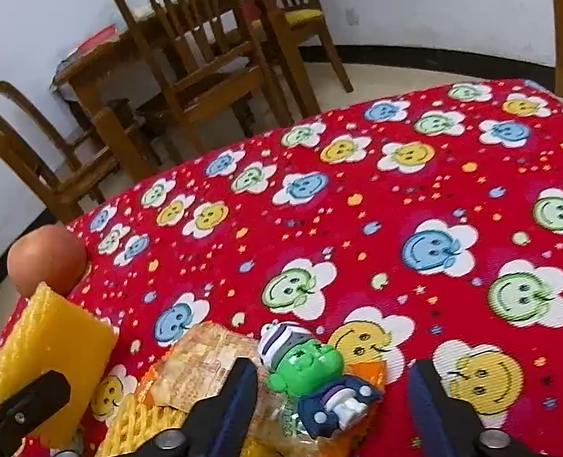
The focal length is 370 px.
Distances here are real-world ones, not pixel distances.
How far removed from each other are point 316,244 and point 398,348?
8.0 centimetres

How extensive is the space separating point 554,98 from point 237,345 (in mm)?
293

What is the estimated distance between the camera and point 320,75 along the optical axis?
6.677 feet

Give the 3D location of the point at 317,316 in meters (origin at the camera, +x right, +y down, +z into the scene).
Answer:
(0.016, 0.040, 0.166)

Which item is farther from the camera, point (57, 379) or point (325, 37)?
point (325, 37)

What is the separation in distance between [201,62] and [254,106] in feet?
2.93

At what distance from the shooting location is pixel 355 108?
12.15 inches

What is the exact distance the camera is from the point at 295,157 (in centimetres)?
28.2

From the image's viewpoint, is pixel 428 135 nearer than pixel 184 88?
Yes

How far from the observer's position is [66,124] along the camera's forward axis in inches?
75.96

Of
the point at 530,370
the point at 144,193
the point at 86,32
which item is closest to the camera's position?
the point at 530,370

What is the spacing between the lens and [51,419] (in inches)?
5.69

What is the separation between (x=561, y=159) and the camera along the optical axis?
0.18m

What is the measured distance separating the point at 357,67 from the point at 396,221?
6.598ft

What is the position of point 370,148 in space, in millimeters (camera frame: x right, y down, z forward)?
(61, -57, 254)

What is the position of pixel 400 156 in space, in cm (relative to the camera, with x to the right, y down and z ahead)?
(7.7, -4.9, 23.6)

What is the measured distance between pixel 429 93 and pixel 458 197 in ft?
0.47

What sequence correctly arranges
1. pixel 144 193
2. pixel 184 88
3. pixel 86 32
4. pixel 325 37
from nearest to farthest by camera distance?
pixel 144 193 → pixel 184 88 → pixel 325 37 → pixel 86 32

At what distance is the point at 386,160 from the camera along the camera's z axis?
237 millimetres

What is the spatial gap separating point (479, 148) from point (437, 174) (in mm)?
38

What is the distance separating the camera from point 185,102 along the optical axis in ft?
3.66

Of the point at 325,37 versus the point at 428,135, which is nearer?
the point at 428,135

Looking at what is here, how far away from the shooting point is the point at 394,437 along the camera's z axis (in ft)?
0.37
